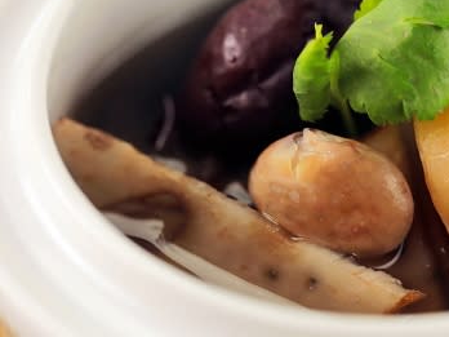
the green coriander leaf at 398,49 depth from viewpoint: 19.8 centimetres
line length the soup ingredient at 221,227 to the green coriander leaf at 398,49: 2.8 centimetres
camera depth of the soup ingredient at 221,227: 19.8 centimetres
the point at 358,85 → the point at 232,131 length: 2.1 centimetres
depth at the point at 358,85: 20.0 centimetres
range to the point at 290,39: 21.0 centimetres
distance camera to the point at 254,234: 19.6 centimetres
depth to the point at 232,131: 21.3 centimetres
